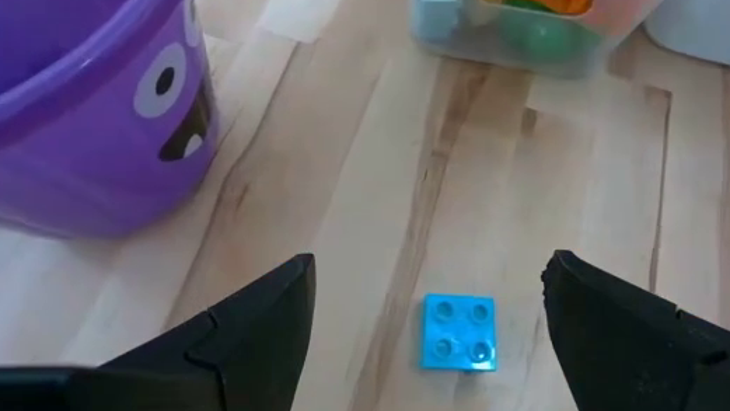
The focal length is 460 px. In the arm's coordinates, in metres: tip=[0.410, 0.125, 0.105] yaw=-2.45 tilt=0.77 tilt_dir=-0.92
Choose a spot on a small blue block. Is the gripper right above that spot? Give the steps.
Small blue block: pixel (460, 314)
Spot straight below the gripper: (399, 331)
Error right in the image: about 0.026 m
Error up in the image: about 0.005 m
Image right, in the arm's axes = (cos(yaw), sin(yaw)) = (cos(-2.45), sin(-2.45)) = (-0.770, -0.638)
Image up, in the arm's axes = (-sin(yaw), cos(yaw)) = (0.638, -0.770)
Move = error right * image right + error up * image up = 0.026 * (-0.770, -0.638) + 0.005 * (0.638, -0.770) = (-0.017, -0.020) m
Target = tip + move = (0.410, 0.125) + (-0.017, -0.020) = (0.393, 0.105) m
Length of the move = sqrt((-0.017)^2 + (-0.020)^2) = 0.026 m
Lined up (within 0.02 m)? 0.026 >= 0.02, so no
